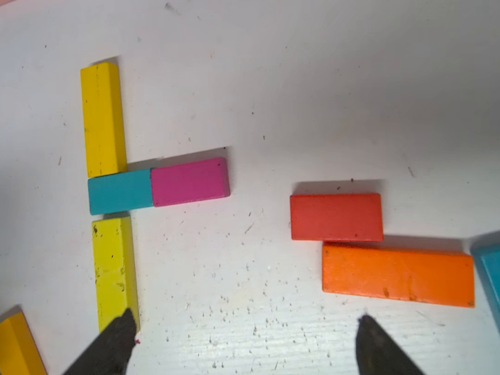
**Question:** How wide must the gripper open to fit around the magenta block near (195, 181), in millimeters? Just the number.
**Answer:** 27

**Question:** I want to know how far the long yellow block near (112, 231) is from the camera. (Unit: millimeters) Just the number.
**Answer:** 255

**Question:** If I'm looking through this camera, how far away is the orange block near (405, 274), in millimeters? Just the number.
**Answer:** 199

